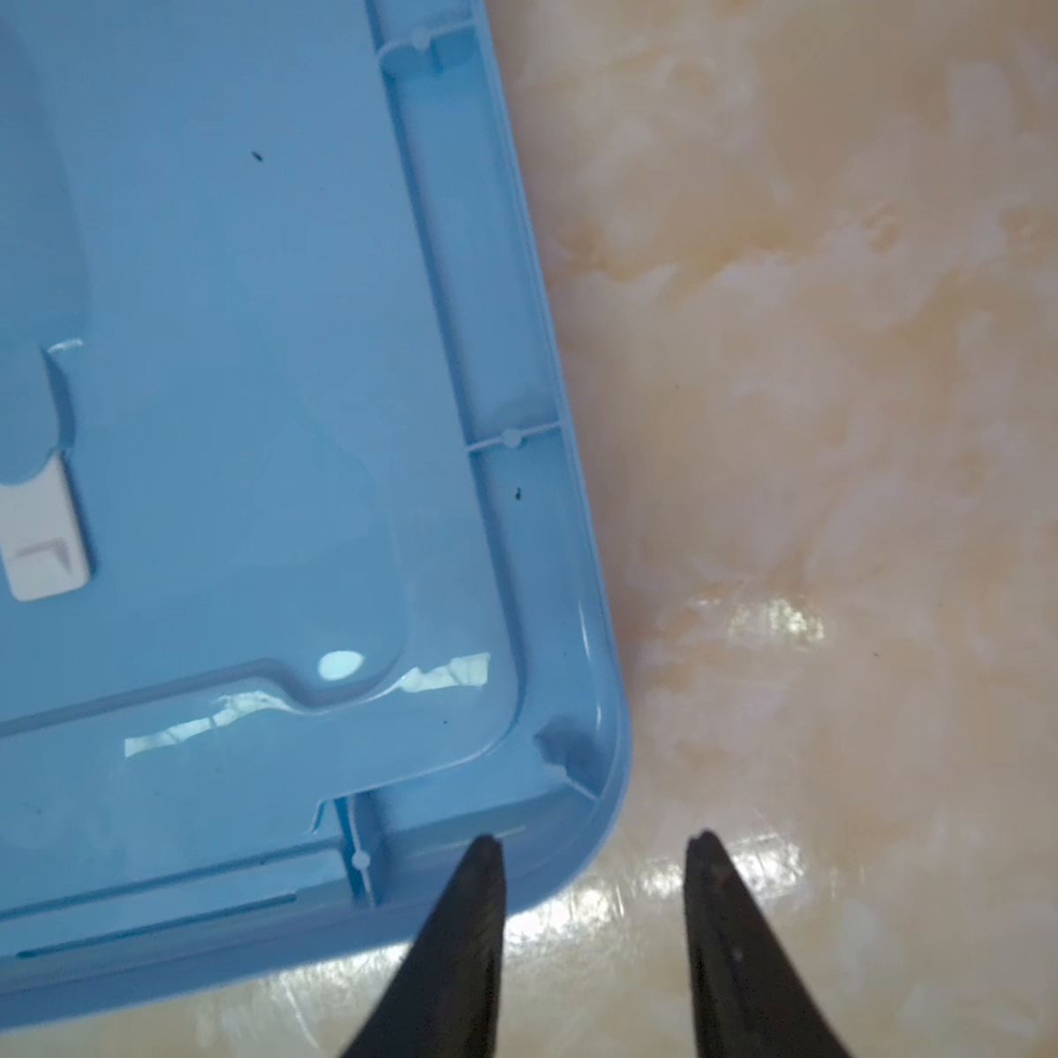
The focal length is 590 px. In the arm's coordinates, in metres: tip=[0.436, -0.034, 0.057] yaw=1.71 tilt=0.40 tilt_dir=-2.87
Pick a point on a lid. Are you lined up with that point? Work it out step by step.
Lid: pixel (204, 457)
Spot straight below the gripper: (591, 769)
Gap right in the image: about -0.086 m
Gap up in the image: about 0.064 m
Image right, in the arm's axes = (cos(yaw), sin(yaw)) = (cos(1.71), sin(1.71)) = (-0.139, 0.990)
Image up, in the arm's axes = (-sin(yaw), cos(yaw)) = (-0.990, -0.139)
Move = gap right * image right + gap up * image up = -0.086 * (-0.139, 0.990) + 0.064 * (-0.990, -0.139) = (-0.051, -0.094) m
Target = tip + move = (0.436, -0.034) + (-0.051, -0.094) = (0.385, -0.128) m
Length of the move = sqrt((-0.051)^2 + (-0.094)^2) = 0.107 m
Lined up (within 0.02 m)? 0.107 >= 0.02, so no
